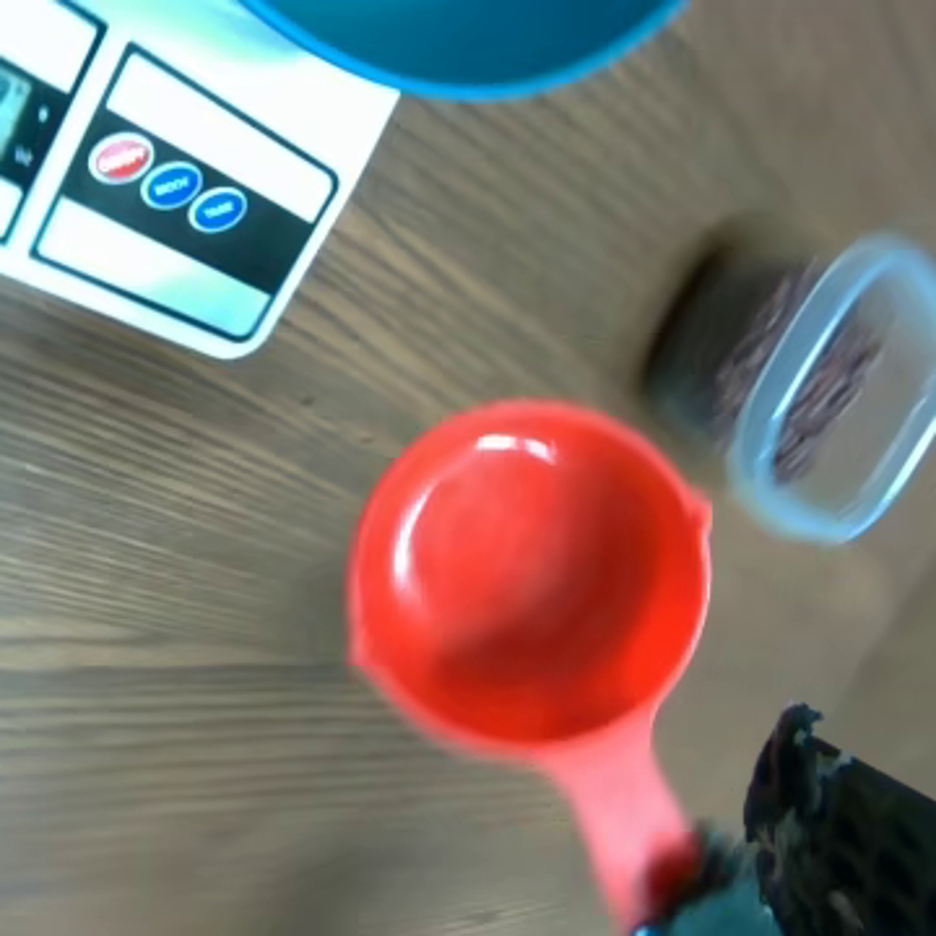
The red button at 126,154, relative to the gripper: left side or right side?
left
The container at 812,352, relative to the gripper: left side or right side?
right
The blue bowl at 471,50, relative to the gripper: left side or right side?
right
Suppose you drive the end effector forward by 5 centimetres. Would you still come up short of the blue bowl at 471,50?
yes
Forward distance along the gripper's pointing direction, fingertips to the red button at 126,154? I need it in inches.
5.7 inches
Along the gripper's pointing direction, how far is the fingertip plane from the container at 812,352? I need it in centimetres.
23.4 centimetres
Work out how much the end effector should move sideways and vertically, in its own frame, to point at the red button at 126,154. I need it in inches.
left by 2.2 inches, up by 2.0 inches
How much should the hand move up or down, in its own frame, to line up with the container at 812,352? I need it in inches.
down by 1.1 inches
